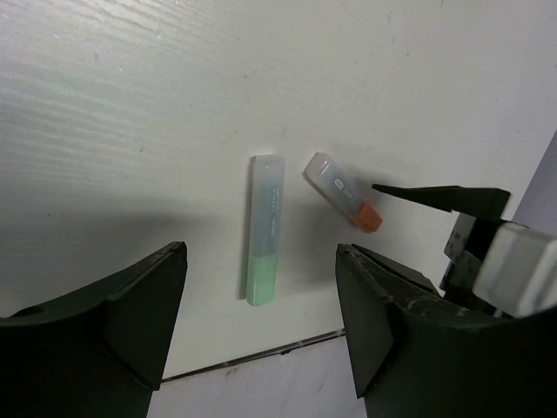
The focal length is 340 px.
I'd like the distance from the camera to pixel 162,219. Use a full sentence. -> The estimated depth of pixel 162,219 from the camera is 20.6 cm.
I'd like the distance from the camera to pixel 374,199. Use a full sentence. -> The estimated depth of pixel 374,199 from the camera is 34.0 cm.
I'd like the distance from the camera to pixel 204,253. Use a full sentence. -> The estimated depth of pixel 204,253 from the camera is 23.6 cm.
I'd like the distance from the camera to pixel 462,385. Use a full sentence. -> The estimated depth of pixel 462,385 from the camera is 5.5 cm.
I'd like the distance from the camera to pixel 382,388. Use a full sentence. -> The estimated depth of pixel 382,388 from the camera is 8.6 cm.
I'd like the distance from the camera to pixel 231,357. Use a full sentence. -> The estimated depth of pixel 231,357 from the camera is 30.1 cm.
